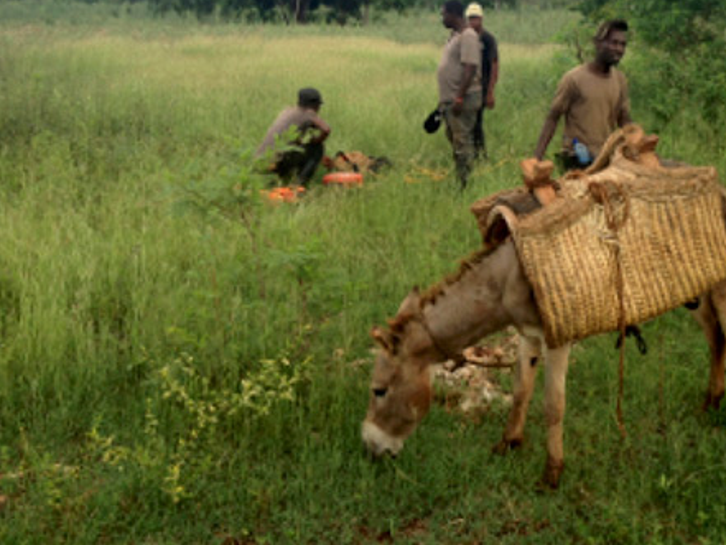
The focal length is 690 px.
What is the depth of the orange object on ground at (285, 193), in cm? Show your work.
Opposite edges: (264, 193), (304, 193)
Actual size ~ 35.9 cm
Apparent size = 304 - 264 = 40 px
Depth = focal length * actual size / apparent size = 690 * 35.9 / 40 = 619.3 cm
